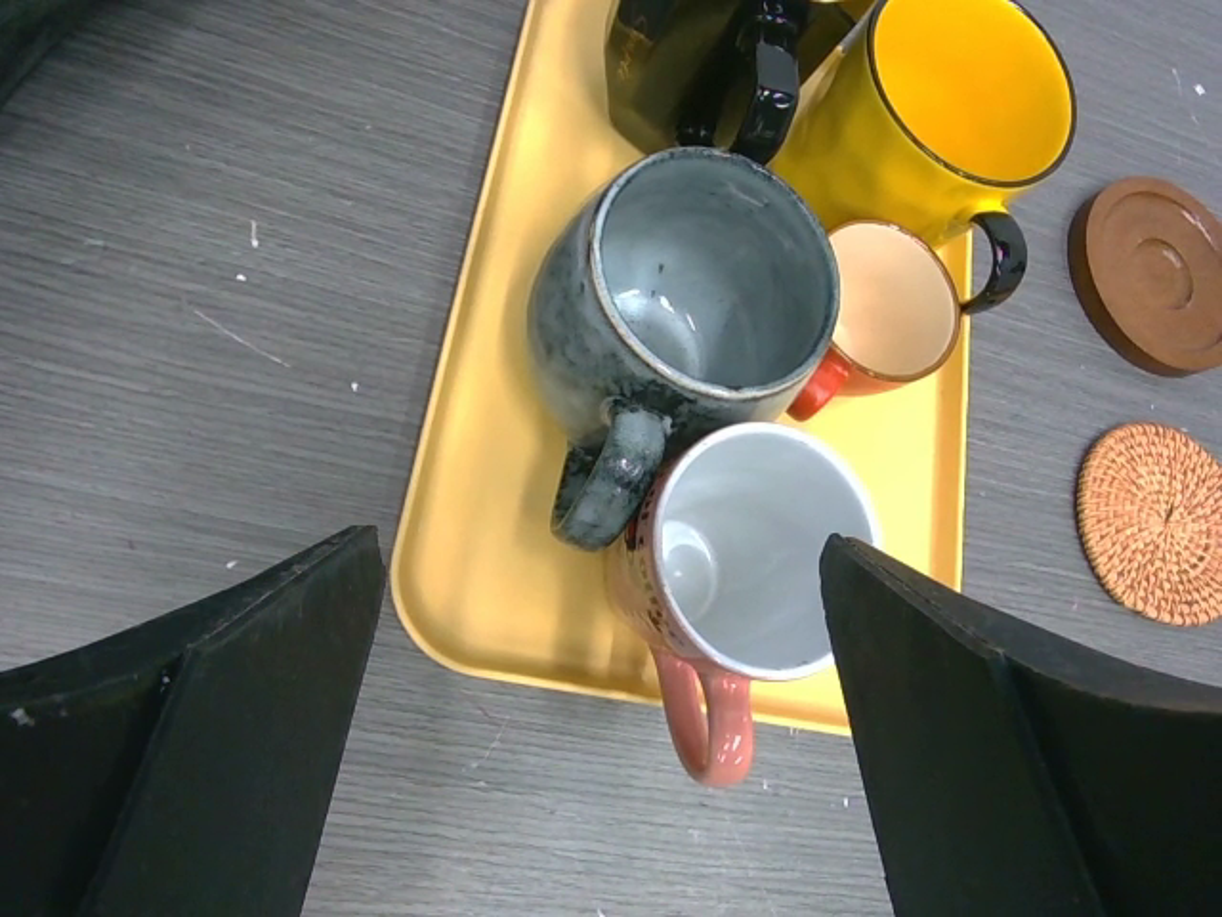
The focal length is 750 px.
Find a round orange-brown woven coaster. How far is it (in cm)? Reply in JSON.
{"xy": [1148, 478], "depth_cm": 35.5}
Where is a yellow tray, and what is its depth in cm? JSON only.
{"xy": [503, 602], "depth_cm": 26.3}
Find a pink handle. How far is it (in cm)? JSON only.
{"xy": [715, 746], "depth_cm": 20.2}
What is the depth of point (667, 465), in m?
0.21
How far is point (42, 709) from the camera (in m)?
0.06
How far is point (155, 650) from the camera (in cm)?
8.4
